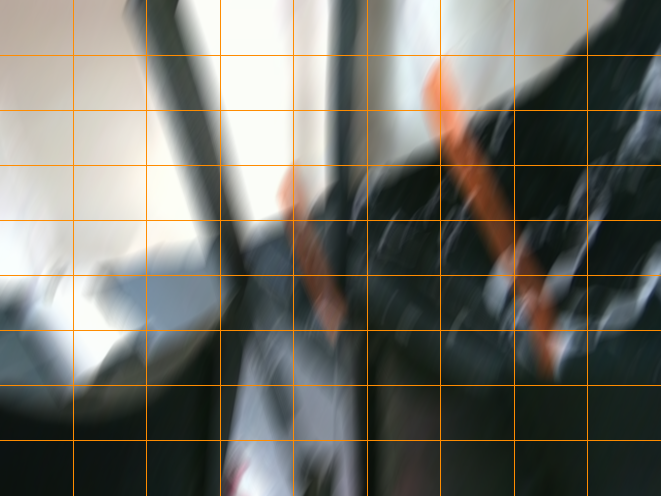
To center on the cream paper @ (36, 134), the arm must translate left.
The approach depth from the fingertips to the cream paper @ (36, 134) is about 4 cm.
